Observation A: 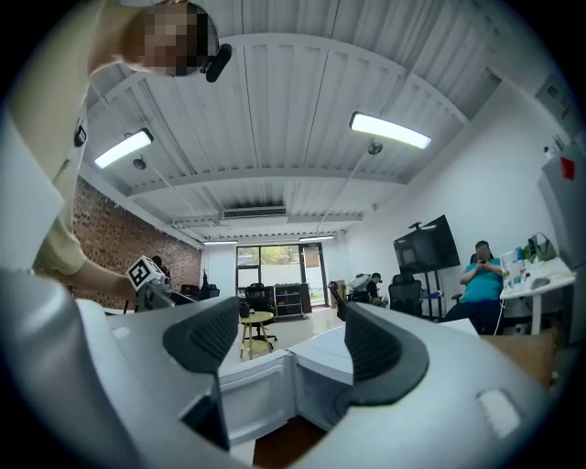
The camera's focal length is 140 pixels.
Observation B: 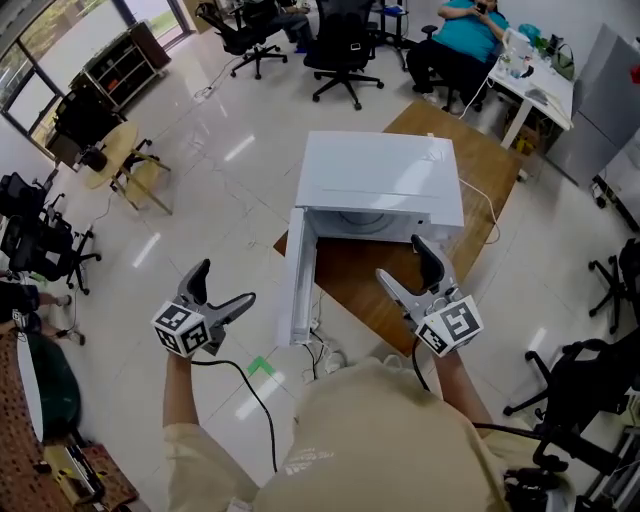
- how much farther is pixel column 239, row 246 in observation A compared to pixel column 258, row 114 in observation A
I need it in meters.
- 3.05 m
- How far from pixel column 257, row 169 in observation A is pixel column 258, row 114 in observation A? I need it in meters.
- 0.99 m
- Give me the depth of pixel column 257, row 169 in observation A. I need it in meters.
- 2.41 m
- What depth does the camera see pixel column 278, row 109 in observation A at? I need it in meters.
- 1.51 m
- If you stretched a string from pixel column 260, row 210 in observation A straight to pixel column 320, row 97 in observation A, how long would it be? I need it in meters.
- 2.67 m
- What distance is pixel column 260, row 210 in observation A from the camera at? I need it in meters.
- 3.43 m
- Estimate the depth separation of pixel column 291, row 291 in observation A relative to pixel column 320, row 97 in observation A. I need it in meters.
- 2.51 m
